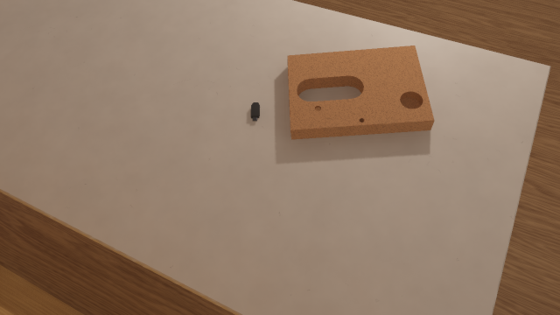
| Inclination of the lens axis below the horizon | 59° |
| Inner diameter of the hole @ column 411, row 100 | 34 millimetres |
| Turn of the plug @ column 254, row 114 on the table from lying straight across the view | 89° |
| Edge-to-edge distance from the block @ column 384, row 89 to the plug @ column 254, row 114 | 49 millimetres |
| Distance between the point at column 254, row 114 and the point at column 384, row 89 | 206 millimetres |
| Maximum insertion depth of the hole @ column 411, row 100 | 15 millimetres |
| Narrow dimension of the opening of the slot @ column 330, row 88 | 47 millimetres |
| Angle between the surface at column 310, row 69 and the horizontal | 0° |
